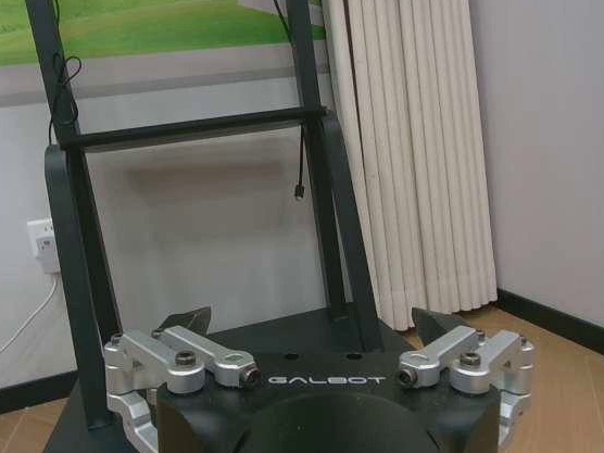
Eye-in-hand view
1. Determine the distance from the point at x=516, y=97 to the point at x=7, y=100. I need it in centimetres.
115 cm
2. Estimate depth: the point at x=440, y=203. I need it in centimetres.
108 cm
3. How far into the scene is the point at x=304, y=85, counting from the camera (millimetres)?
941 mm
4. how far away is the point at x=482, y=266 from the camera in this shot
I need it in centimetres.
114 cm
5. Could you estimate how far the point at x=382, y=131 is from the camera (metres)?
1.01 m
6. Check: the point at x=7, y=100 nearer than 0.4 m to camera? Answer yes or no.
no
